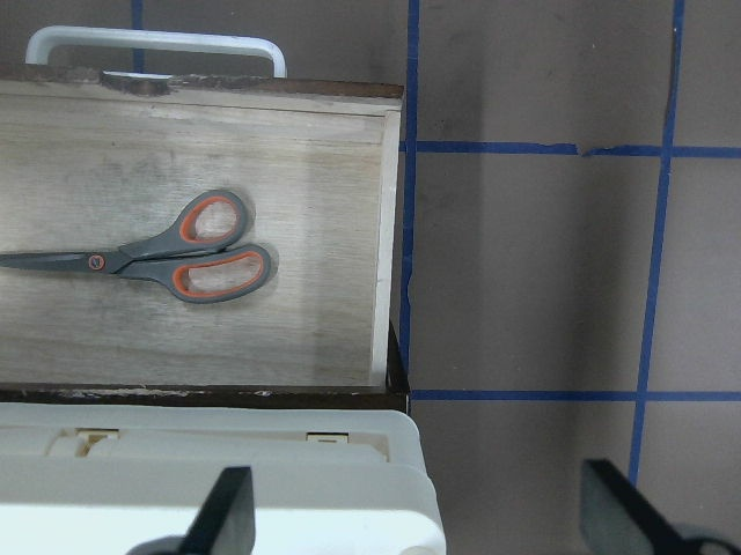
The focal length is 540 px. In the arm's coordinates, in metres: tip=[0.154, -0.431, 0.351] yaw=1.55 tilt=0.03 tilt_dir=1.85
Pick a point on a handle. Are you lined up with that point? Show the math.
Handle: pixel (50, 37)
Where the gripper would land: (385, 340)
Offset right in the image ≈ -0.209 m
Offset up in the image ≈ 0.199 m
Image right, in the arm's axes = (cos(yaw), sin(yaw)) = (cos(1.55), sin(1.55)) = (0.021, 1.000)
Image up, in the arm's axes = (-sin(yaw), cos(yaw)) = (-1.000, 0.021)
Move = offset right * image right + offset up * image up = -0.209 * (0.021, 1.000) + 0.199 * (-1.000, 0.021) = (-0.203, -0.205) m
Goal = tip + move = (0.154, -0.431) + (-0.203, -0.205) = (-0.049, -0.636) m
Length of the move = sqrt((-0.203)^2 + (-0.205)^2) = 0.289 m
Lined up (within 0.02 m)? 0.289 >= 0.02, so no
